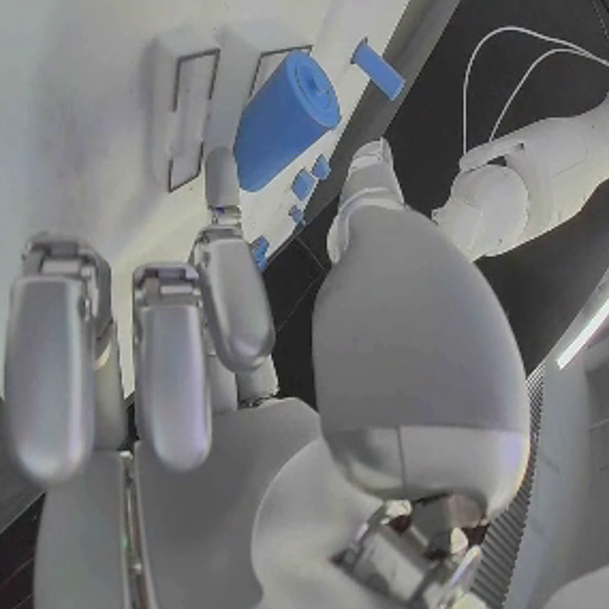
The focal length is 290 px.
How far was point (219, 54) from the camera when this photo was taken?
0.08 metres

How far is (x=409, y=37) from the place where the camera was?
0.31m

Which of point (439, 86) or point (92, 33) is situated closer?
point (92, 33)

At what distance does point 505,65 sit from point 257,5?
0.67 meters

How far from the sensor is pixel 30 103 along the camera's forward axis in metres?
0.05

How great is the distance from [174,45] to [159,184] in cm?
6.2

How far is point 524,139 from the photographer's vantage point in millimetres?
279

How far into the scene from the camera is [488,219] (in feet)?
0.95

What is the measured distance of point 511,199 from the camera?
278mm

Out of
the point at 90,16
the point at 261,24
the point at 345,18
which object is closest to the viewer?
the point at 90,16

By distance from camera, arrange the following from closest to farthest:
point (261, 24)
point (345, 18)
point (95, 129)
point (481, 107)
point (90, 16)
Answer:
point (90, 16)
point (95, 129)
point (261, 24)
point (345, 18)
point (481, 107)

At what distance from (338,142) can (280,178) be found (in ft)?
0.55

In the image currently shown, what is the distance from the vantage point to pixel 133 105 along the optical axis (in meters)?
0.08

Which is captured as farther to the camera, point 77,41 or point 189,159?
point 189,159

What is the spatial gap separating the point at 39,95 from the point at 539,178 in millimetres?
421

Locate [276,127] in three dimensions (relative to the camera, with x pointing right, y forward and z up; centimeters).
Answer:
(-1.1, 10.6, 5.7)

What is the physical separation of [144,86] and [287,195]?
22.8cm

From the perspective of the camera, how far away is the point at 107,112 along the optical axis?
0.07 metres

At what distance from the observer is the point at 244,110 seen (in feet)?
0.37

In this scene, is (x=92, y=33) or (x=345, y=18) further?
(x=345, y=18)

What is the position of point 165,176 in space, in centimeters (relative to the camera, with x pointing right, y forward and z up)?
(-5.9, 10.9, 4.2)

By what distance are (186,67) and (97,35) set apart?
0.03 m

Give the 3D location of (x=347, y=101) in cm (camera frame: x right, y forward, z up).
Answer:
(4.6, 26.3, 16.3)
